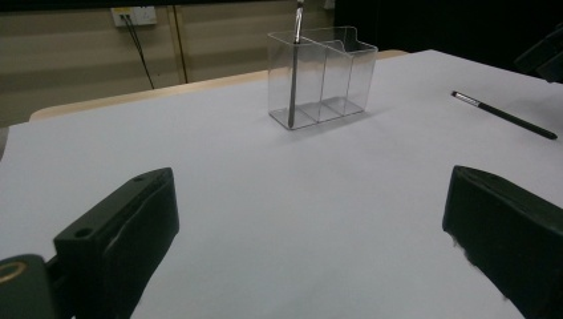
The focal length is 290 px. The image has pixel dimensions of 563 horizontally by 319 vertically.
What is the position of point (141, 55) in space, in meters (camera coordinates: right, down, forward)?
(-0.644, -0.479, 1.312)

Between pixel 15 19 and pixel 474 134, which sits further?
pixel 15 19

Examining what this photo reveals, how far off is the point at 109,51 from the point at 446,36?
141.6 centimetres

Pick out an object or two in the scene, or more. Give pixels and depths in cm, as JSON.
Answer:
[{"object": "holder", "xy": [321, 76], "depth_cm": 32.8}]

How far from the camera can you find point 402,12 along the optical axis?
1328 mm

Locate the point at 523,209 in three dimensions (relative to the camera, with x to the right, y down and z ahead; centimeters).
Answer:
(5.6, 1.2, 6.7)

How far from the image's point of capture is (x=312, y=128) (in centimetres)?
35.9

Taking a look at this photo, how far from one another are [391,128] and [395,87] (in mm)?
154

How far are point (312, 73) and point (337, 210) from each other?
0.520 feet

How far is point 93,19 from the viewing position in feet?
3.784

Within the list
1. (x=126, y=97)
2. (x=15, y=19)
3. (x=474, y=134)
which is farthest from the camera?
(x=15, y=19)

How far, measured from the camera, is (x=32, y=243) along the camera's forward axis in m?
0.208

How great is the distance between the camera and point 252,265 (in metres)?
0.198

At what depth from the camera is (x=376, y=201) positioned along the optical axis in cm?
25.2

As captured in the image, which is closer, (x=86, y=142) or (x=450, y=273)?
(x=450, y=273)

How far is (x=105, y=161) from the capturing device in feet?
0.958

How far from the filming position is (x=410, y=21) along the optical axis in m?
1.301

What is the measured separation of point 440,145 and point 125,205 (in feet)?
1.134
